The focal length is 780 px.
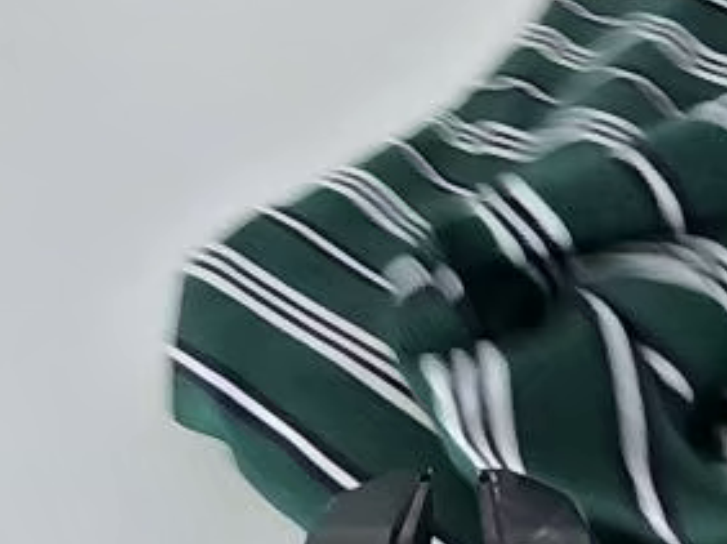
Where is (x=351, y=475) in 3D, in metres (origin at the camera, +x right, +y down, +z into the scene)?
(-0.002, 0.034, 0.131)

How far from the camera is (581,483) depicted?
0.372 feet

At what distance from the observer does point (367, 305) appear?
0.152 metres

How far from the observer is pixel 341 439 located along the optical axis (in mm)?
135

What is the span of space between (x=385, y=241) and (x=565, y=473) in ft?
0.225

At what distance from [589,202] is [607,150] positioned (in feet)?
0.045

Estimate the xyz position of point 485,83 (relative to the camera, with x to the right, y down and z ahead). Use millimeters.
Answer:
(33, -48, 217)

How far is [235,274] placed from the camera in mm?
169

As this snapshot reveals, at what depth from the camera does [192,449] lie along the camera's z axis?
157 mm

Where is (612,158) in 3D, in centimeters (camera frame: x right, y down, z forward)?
(4.8, -2.2, 15.2)

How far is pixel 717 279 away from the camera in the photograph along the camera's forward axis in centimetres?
13.4

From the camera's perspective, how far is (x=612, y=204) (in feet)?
0.481

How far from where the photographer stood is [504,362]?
128 mm

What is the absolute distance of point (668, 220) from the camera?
5.67 inches

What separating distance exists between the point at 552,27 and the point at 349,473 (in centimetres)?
14.9
